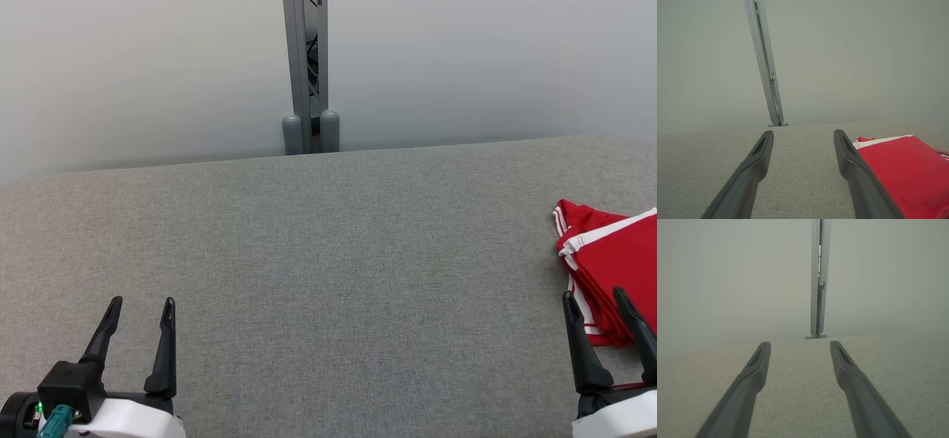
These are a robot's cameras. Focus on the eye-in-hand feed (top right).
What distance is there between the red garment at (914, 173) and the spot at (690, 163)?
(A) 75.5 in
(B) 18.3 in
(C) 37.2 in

B

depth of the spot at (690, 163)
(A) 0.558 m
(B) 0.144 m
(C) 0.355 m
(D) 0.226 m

C

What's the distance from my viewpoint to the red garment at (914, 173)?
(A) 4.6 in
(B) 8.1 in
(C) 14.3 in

B

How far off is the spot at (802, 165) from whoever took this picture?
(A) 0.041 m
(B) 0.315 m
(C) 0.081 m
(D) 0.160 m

B

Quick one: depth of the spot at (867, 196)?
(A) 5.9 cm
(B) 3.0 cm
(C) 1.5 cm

A

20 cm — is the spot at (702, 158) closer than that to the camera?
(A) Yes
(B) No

B

